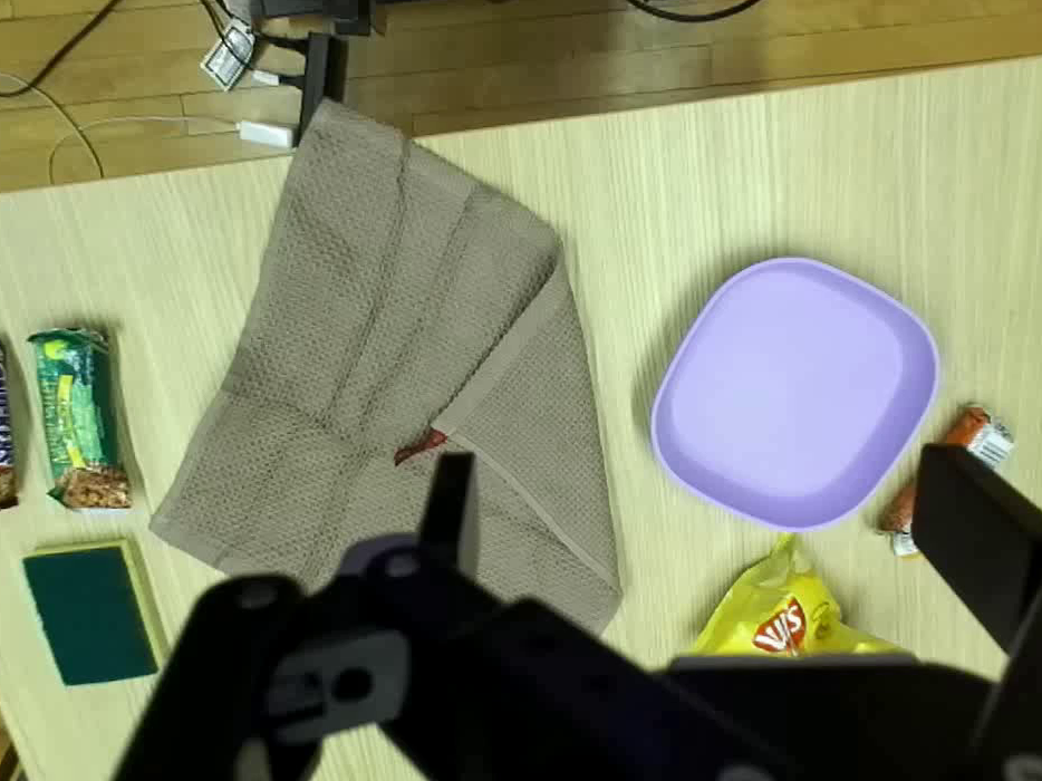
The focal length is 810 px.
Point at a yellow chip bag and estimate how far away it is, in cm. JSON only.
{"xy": [777, 614], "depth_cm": 59.7}
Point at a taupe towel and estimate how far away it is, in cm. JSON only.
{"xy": [409, 340], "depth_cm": 56.6}
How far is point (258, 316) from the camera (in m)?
0.554
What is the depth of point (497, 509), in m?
0.607
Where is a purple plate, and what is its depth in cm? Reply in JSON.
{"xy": [801, 377], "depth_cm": 59.2}
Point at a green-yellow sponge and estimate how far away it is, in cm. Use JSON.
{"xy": [93, 603], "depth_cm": 60.1}
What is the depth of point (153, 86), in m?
1.192
